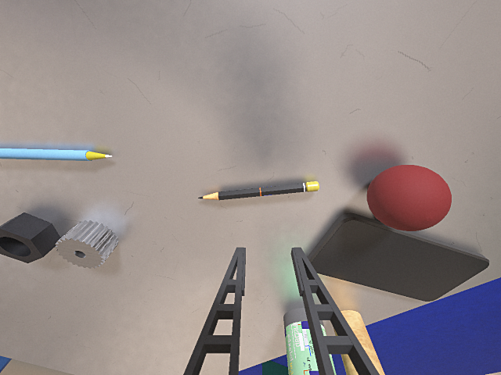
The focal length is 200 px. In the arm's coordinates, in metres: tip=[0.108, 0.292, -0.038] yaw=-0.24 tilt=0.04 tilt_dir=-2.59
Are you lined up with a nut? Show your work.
Nut: pixel (30, 235)
Where the gripper would land: (265, 199)
Gap right in the image ≈ -0.198 m
Gap up in the image ≈ -0.030 m
Image right, in the arm's axes = (cos(yaw), sin(yaw)) = (cos(-0.24), sin(-0.24)) = (0.971, -0.238)
Image up, in the arm's axes = (-sin(yaw), cos(yaw)) = (0.238, 0.971)
Move = gap right × image right + gap up × image up = -0.198 × (0.971, -0.238) + (-0.030) × (0.238, 0.971) = (-0.199, 0.018) m
Goal = tip + move = (0.108, 0.292) + (-0.199, 0.018) = (-0.091, 0.310) m
Distance to move = √((-0.199)² + 0.018²) = 0.200 m
Lined up (within 0.02 m)? 0.200 ≥ 0.02, so no
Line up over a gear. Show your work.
Gear: pixel (88, 243)
Where the gripper would land: (265, 199)
Gap right in the image ≈ -0.146 m
Gap up in the image ≈ -0.033 m
Image right, in the arm's axes = (cos(yaw), sin(yaw)) = (cos(-0.24), sin(-0.24)) = (0.971, -0.238)
Image up, in the arm's axes = (-sin(yaw), cos(yaw)) = (0.238, 0.971)
Move = gap right × image right + gap up × image up = -0.146 × (0.971, -0.238) + (-0.033) × (0.238, 0.971) = (-0.150, 0.003) m
Goal = tip + move = (0.108, 0.292) + (-0.150, 0.003) = (-0.042, 0.295) m
Distance to move = √((-0.150)² + 0.003²) = 0.150 m
Lined up before moving (within 0.02 m)? 0.150 ≥ 0.02, so no
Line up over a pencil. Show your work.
Pencil: pixel (264, 191)
Where the gripper would land: (265, 199)
Gap right in the image ≈ -0.002 m
Gap up in the image ≈ 0.012 m
Image right, in the arm's axes = (cos(yaw), sin(yaw)) = (cos(-0.24), sin(-0.24)) = (0.971, -0.238)
Image up, in the arm's axes = (-sin(yaw), cos(yaw)) = (0.238, 0.971)
Move = gap right × image right + gap up × image up = -0.002 × (0.971, -0.238) + 0.012 × (0.238, 0.971) = (0.001, 0.012) m
Goal = tip + move = (0.108, 0.292) + (0.001, 0.012) = (0.109, 0.304) m
Distance to move = √(0.001² + 0.012²) = 0.012 m
Lined up before moving (within 0.02 m)? 0.012 < 0.02, so yes
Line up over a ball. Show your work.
Ball: pixel (409, 198)
Where the gripper would land: (265, 199)
Gap right in the image ≈ 0.077 m
Gap up in the image ≈ 0.029 m
Image right, in the arm's axes = (cos(yaw), sin(yaw)) = (cos(-0.24), sin(-0.24)) = (0.971, -0.238)
Image up, in the arm's axes = (-sin(yaw), cos(yaw)) = (0.238, 0.971)
Move = gap right × image right + gap up × image up = 0.077 × (0.971, -0.238) + 0.029 × (0.238, 0.971) = (0.082, 0.010) m
Goal = tip + move = (0.108, 0.292) + (0.082, 0.010) = (0.190, 0.302) m
Distance to move = √(0.082² + 0.010²) = 0.083 m
Lined up before moving (within 0.02 m)? 0.083 ≥ 0.02, so no
